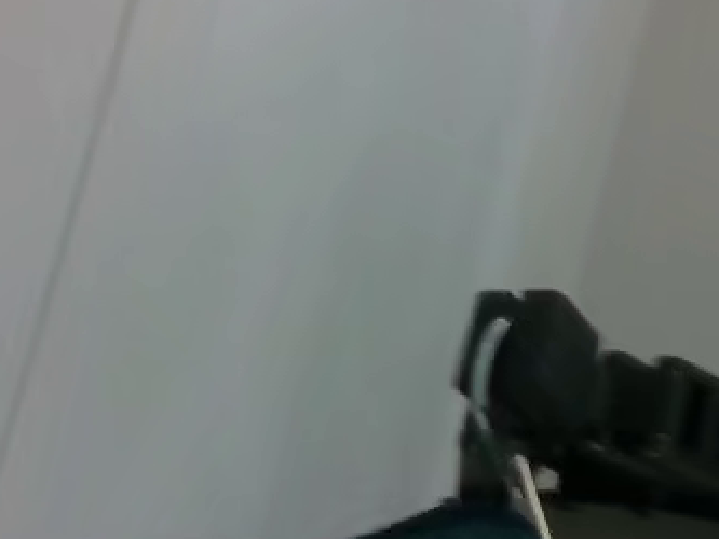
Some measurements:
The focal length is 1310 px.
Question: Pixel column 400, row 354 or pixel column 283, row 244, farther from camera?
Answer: pixel column 400, row 354

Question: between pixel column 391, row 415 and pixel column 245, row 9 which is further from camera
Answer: pixel column 391, row 415

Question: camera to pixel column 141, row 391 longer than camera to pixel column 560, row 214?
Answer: No

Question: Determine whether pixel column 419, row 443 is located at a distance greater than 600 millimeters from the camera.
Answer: Yes

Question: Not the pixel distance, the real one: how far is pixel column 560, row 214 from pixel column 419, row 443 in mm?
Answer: 378

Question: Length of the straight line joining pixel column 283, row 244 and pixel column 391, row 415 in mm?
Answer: 290

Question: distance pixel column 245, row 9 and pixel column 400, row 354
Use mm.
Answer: 412

